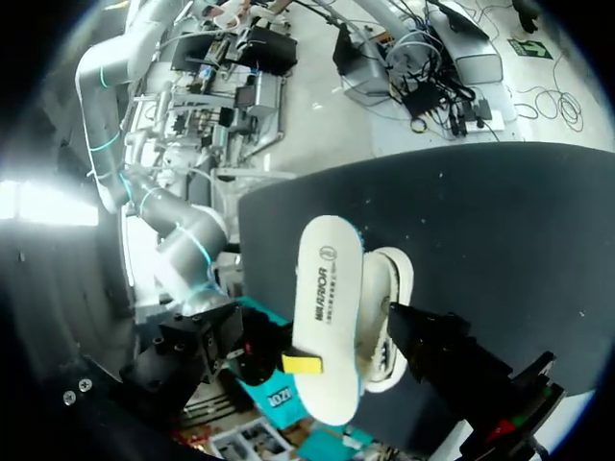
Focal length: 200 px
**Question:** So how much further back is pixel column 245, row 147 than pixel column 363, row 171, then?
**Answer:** 187.8 centimetres farther.

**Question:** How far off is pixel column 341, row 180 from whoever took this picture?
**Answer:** Roughly 35.0 centimetres.

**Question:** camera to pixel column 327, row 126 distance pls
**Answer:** Roughly 130.3 centimetres from the viewpoint.

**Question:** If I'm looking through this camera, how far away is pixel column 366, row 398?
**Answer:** Its depth is about 34.4 centimetres.

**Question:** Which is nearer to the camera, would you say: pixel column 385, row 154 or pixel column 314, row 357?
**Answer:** Pixel column 314, row 357 is nearer.

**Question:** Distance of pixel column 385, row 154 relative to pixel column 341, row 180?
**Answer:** Around 75.1 centimetres.

